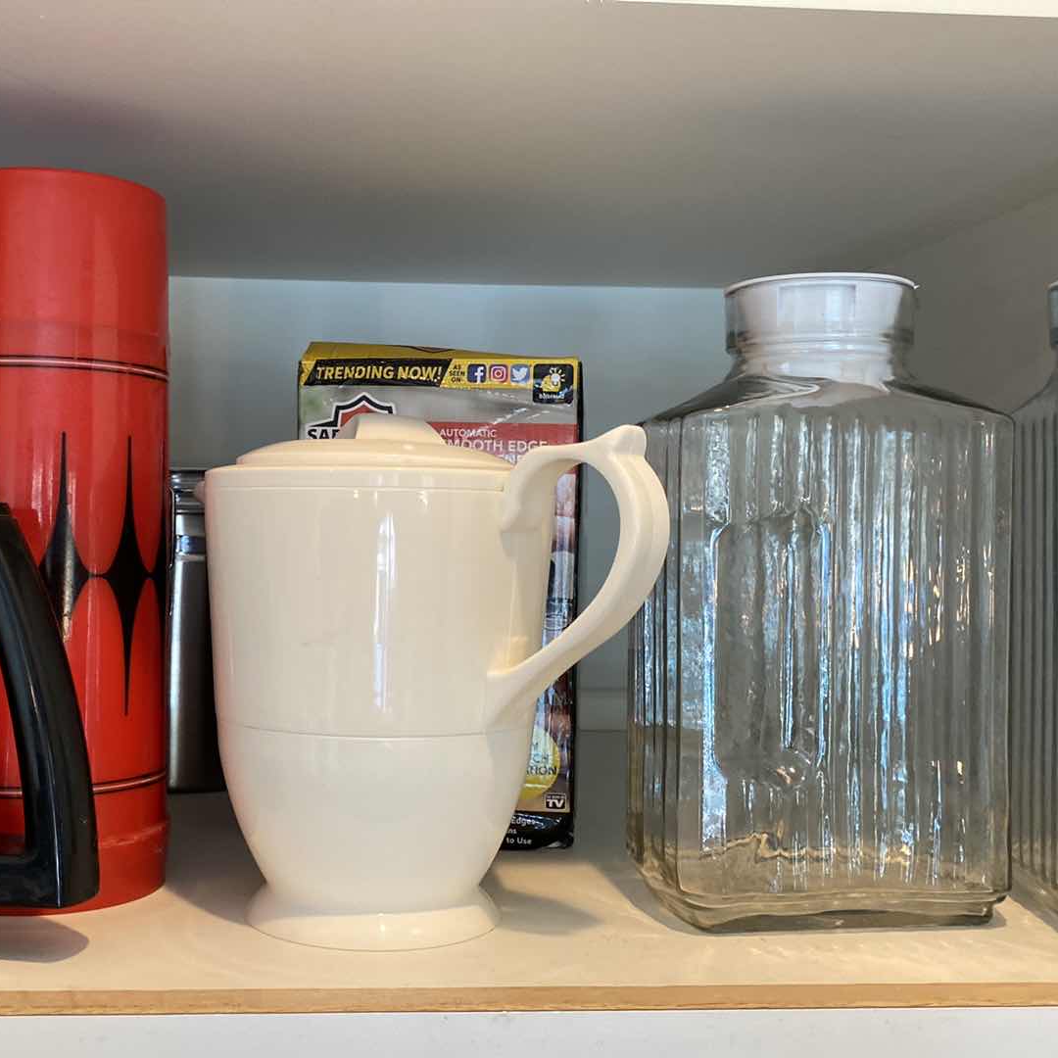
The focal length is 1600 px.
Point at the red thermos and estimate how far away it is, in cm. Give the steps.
Pixel: (64, 480)
Endpoints: (47, 169), (86, 904)
Size in pixels = sqrt((86 - 47)^2 + (904 - 169)^2) = 736 px
True size: about 30.2 cm
Depth = focal length * true size / size in pixels = 1600 * 30.2 / 736 = 65.7 cm
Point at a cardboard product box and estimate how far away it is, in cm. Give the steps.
Pixel: (507, 433)
Endpoints: (421, 347), (572, 841)
Size in pixels = sqrt((572 - 421)^2 + (841 - 347)^2) = 517 px
True size: about 24.4 cm
Depth = focal length * true size / size in pixels = 1600 * 24.4 / 517 = 75.5 cm
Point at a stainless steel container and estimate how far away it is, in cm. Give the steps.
Pixel: (190, 645)
Endpoints: (186, 471), (194, 792)
Size in pixels = sqrt((194 - 186)^2 + (792 - 471)^2) = 321 px
True size: about 17.1 cm
Depth = focal length * true size / size in pixels = 1600 * 17.1 / 321 = 85.2 cm
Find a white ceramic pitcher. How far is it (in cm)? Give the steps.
Pixel: (395, 663)
Endpoints: (319, 945), (456, 449)
Size in pixels = sqrt((456 - 319)^2 + (945 - 449)^2) = 515 px
True size: about 19.5 cm
Depth = focal length * true size / size in pixels = 1600 * 19.5 / 515 = 60.6 cm
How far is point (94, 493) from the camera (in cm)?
65.9
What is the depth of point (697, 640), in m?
0.66
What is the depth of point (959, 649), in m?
0.65
